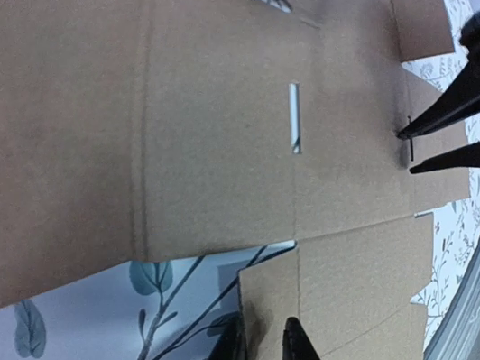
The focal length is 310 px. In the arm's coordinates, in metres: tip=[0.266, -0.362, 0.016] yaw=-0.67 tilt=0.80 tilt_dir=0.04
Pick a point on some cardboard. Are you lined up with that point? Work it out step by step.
Cardboard: at (134, 127)
Going straight down, the gripper lands at: (237, 316)
Error right in the picture ≈ -0.037 m
Error up in the picture ≈ 0.065 m
Picture right, in the arm's axes = (cos(yaw), sin(yaw)) = (cos(-0.67), sin(-0.67)) = (0.784, -0.621)
Picture up, in the arm's axes = (-sin(yaw), cos(yaw)) = (0.621, 0.784)
Move = error right · picture right + error up · picture up = -0.037 · (0.784, -0.621) + 0.065 · (0.621, 0.784) = (0.011, 0.074) m
Goal = tip + move = (0.266, -0.362) + (0.011, 0.074) = (0.277, -0.288) m
Length of the move = √(0.011² + 0.074²) = 0.075 m
Lined up (within 0.02 m)? 0.075 ≥ 0.02, so no
